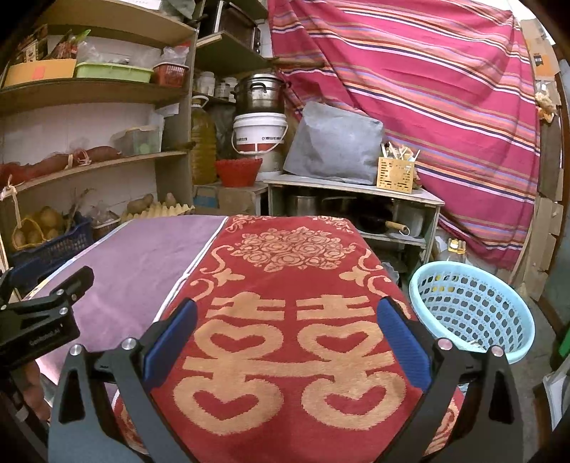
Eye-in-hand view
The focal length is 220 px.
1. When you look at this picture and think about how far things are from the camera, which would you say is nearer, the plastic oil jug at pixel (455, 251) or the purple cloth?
The purple cloth.
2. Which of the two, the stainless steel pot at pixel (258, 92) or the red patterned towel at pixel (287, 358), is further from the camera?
The stainless steel pot.
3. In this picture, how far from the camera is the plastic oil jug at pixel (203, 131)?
~995 millimeters.
